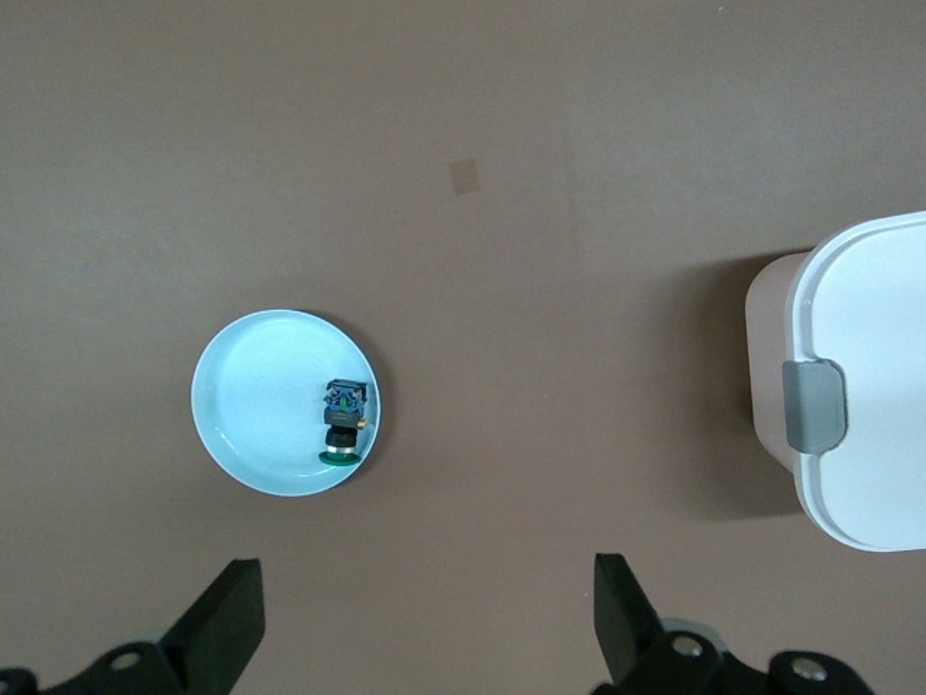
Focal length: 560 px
Along the approach direction, how far must the gripper still advance to reach the box at pixel column 870, row 377?
217 mm
Tell me the sideways offset of the box at pixel column 870, row 377 relative to the end effector.
Right 284 mm
In the end effector frame, what up/down move lines me up with the box at pixel column 870, row 377?
Up 27 mm
